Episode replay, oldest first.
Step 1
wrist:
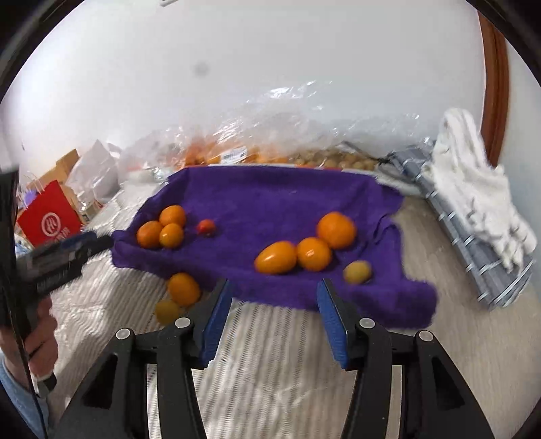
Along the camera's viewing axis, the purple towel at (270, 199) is 0.312 m out.
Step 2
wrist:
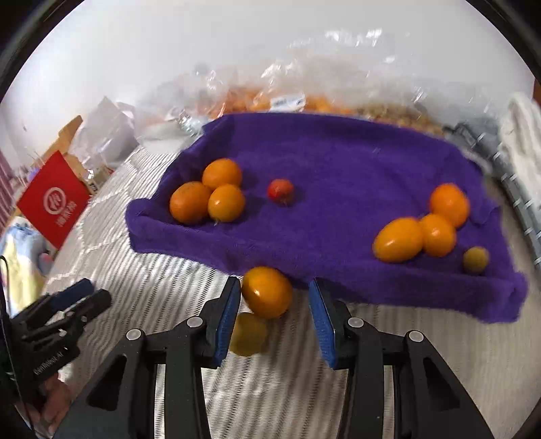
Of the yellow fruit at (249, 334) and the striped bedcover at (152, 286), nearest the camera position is the yellow fruit.
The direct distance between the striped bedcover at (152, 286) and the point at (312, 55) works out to 0.403 m.
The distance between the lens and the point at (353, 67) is 0.246 m.
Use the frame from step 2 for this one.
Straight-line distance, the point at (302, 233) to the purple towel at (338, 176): 0.083 m.
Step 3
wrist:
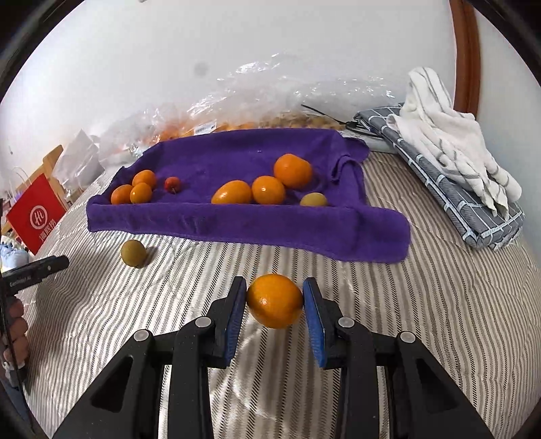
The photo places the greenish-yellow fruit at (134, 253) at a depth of 0.168 m.
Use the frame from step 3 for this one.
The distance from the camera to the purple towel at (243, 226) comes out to 0.176 m.
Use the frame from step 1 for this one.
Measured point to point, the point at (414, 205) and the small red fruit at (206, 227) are 0.324 m apart.
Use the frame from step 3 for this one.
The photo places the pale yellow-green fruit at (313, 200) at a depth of 0.183 m.
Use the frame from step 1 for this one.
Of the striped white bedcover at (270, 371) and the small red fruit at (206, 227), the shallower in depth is the striped white bedcover.
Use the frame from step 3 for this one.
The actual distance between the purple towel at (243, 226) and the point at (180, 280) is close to 0.073 m.
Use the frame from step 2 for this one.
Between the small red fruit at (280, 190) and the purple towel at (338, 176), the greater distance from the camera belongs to the purple towel.
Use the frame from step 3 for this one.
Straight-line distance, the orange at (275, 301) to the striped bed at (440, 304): 0.135 m.
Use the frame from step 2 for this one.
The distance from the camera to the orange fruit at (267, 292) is 0.113 m.
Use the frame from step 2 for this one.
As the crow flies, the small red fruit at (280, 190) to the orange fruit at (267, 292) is 0.093 m.
